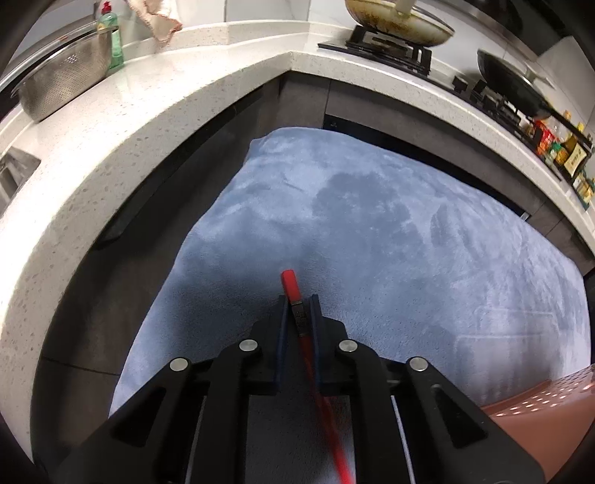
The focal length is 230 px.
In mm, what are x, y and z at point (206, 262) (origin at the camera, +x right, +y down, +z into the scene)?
(-58, 13, 136)

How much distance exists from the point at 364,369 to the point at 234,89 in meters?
0.274

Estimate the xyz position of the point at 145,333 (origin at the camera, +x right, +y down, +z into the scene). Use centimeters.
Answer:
(-9.2, 5.6, 10.8)

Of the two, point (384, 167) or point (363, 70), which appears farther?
point (363, 70)

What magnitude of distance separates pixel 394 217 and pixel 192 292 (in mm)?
158

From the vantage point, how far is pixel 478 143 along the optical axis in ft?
1.025

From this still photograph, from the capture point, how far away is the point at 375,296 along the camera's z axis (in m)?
0.136

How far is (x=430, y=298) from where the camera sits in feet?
0.455

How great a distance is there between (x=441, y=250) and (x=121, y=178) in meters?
0.250

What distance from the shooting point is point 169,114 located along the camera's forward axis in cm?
13.9

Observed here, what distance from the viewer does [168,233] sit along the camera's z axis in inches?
8.42

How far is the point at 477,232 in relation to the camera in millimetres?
177

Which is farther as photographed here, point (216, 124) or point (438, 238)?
point (216, 124)

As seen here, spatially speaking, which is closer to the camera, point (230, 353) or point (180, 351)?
point (230, 353)

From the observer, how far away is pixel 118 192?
0.120 meters

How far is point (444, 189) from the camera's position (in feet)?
0.673

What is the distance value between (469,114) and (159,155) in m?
0.465
